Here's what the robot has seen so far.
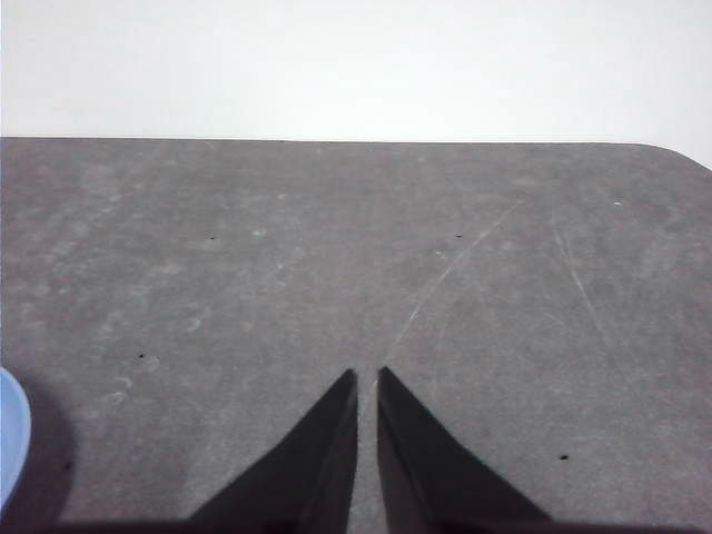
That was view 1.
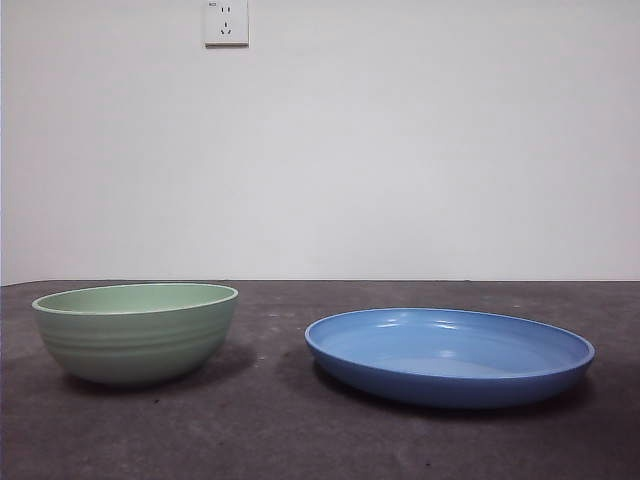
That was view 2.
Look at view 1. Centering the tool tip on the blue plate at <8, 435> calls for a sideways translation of 0.173 m to the left.
